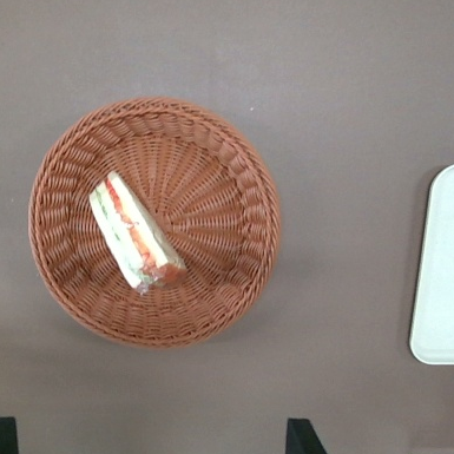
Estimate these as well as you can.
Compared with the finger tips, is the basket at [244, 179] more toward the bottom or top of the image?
Top

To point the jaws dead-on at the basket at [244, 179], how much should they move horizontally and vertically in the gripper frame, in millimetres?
Right: 79 mm; up: 104 mm

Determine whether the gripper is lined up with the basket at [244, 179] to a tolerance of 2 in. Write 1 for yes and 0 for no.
0

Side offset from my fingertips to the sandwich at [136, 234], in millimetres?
Left: 43 mm

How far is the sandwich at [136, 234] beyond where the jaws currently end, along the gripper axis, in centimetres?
34.3 cm

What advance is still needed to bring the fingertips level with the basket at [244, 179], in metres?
0.399 m

